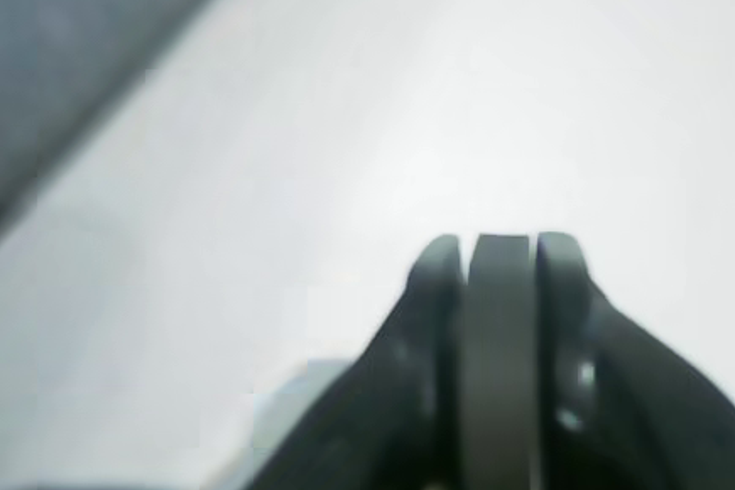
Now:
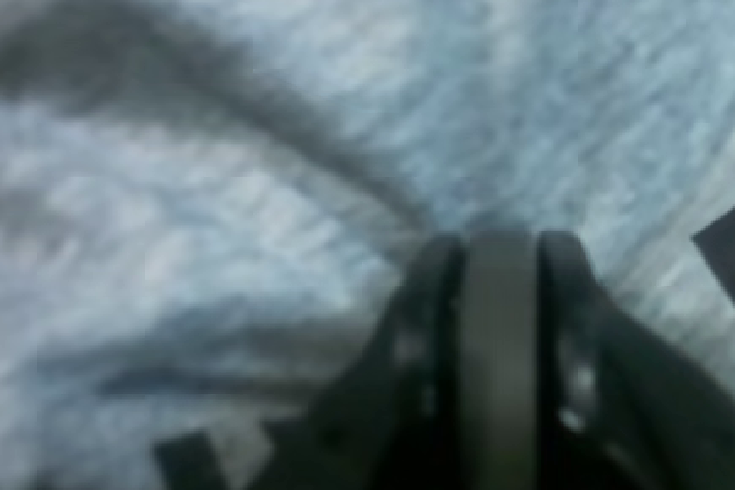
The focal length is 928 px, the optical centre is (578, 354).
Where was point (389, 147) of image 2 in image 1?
out of view
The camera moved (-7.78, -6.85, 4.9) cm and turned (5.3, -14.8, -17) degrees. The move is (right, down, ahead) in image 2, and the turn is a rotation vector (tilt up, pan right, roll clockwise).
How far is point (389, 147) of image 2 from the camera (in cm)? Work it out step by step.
In image 1: out of view, so can't triangulate
Estimated depth ≈ 11.5 cm
